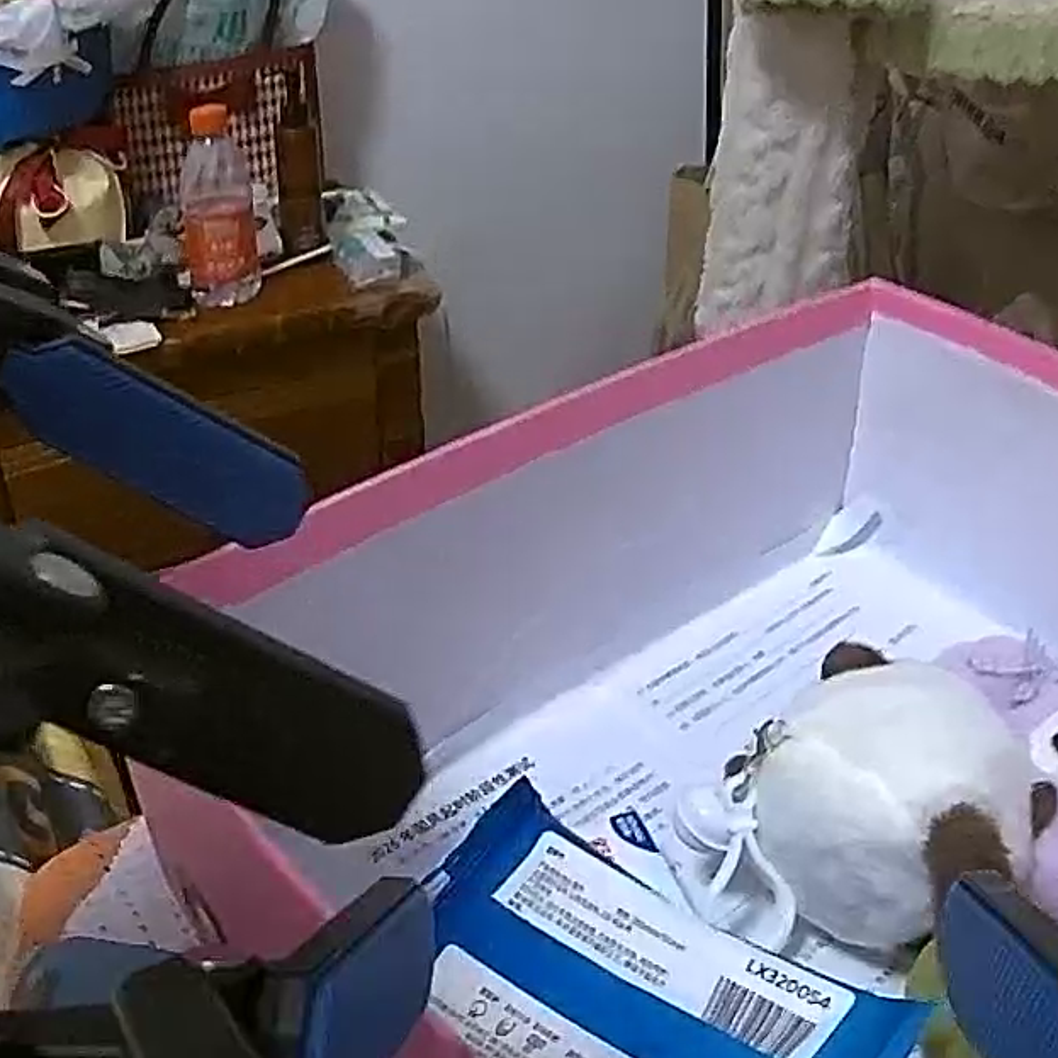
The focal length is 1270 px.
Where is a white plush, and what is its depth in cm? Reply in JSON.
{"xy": [877, 756], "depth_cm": 29.3}
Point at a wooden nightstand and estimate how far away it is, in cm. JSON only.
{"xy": [311, 364], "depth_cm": 104.2}
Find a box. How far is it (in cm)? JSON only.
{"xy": [622, 571], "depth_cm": 39.4}
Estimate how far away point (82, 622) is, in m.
0.11
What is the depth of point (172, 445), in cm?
19.6
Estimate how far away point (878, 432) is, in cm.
44.7
